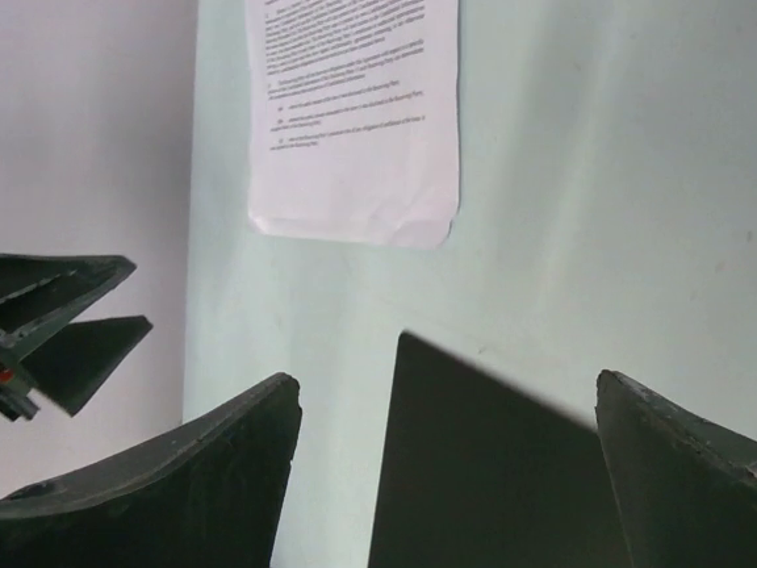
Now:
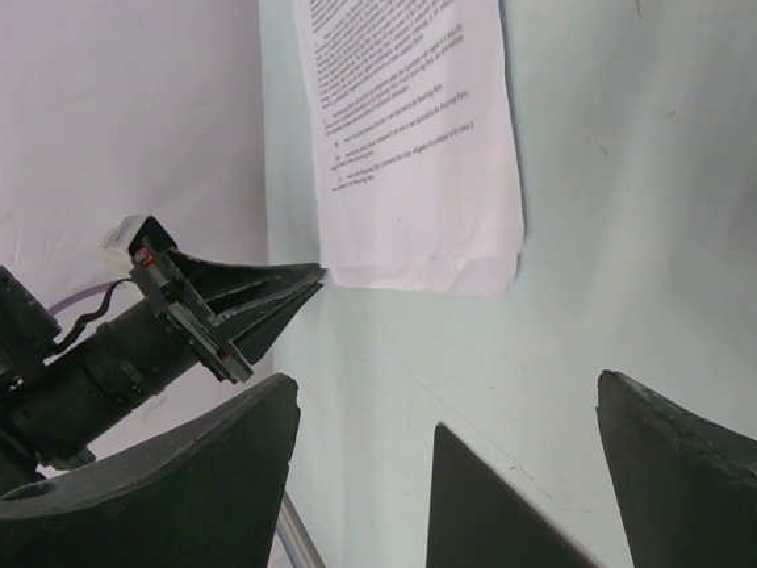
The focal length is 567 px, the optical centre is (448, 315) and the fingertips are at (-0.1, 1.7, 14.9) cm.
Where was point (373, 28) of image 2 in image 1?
[334, 18]
